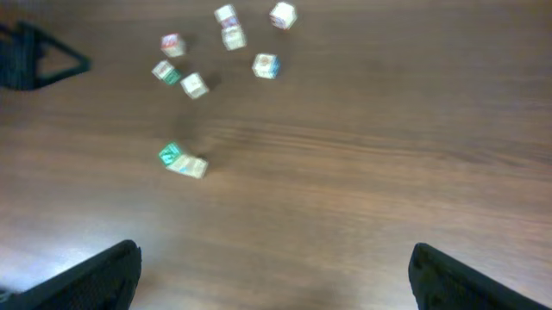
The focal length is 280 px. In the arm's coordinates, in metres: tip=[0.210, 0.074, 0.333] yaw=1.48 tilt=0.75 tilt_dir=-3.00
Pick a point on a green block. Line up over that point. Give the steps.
Green block: at (169, 154)
Where the gripper would land: (321, 243)
Error right in the picture ≈ -0.225 m
Error up in the picture ≈ 0.130 m
Picture right, in the arm's axes = (cos(yaw), sin(yaw)) = (cos(1.48), sin(1.48)) = (0.091, 0.996)
Picture up, in the arm's axes = (-sin(yaw), cos(yaw)) = (-0.996, 0.091)
Move = error right × picture right + error up × picture up = -0.225 × (0.091, 0.996) + 0.130 × (-0.996, 0.091) = (-0.150, -0.212) m
New position = tip + move = (0.210, 0.074) + (-0.150, -0.212) = (0.060, -0.138) m
Distance to move = √((-0.150)² + (-0.212)²) = 0.260 m
Lined up already (within 0.02 m)? 0.260 ≥ 0.02, so no
